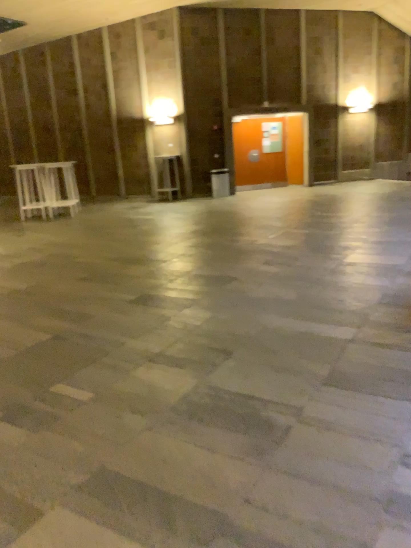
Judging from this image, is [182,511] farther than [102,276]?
No

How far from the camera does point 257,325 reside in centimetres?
333

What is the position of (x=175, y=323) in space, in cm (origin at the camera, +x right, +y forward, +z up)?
(-22, 345, -41)

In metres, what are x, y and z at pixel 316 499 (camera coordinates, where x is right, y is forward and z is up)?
(0.39, 1.61, -0.81)

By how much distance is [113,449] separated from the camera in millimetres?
1985

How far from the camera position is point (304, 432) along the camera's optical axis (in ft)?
6.57

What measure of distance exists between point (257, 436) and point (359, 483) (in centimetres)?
47

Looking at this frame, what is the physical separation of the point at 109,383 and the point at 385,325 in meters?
1.88

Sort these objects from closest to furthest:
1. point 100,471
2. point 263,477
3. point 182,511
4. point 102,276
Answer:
point 182,511 → point 263,477 → point 100,471 → point 102,276

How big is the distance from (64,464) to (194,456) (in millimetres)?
545

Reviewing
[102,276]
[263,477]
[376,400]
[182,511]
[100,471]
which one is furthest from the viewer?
[102,276]

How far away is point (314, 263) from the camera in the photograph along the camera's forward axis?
191 inches

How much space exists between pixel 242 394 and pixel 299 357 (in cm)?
53

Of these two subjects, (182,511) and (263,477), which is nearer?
(182,511)

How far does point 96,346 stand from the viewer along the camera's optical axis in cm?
310

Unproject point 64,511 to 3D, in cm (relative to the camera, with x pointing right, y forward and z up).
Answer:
(-50, 164, -87)

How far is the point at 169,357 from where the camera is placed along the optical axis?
2.86 metres

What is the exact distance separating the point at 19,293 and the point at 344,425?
338 cm

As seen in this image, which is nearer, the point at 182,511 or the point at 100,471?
the point at 182,511

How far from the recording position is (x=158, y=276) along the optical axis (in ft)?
15.4

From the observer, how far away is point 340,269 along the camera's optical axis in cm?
457

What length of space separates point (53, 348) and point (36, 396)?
650mm

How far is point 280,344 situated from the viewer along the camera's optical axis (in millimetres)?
2945
